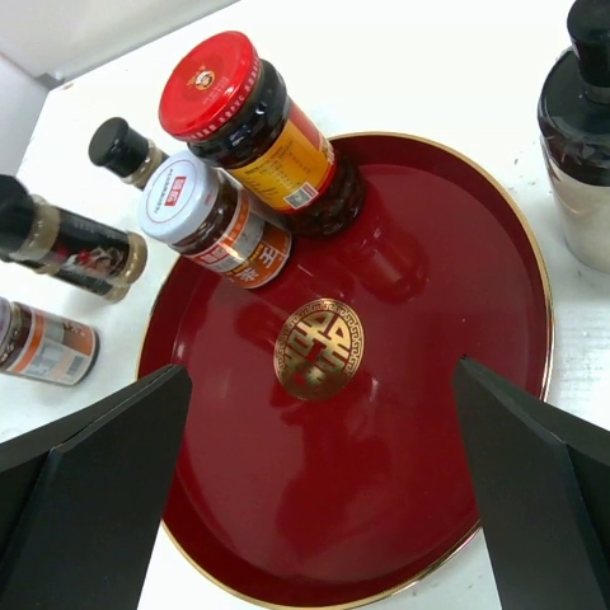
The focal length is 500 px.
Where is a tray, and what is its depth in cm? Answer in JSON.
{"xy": [322, 492], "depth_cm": 29.7}
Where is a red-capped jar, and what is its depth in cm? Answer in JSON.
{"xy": [228, 104], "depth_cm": 24.7}
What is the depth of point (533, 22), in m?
0.337
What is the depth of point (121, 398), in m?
0.112
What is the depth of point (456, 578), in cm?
24.8
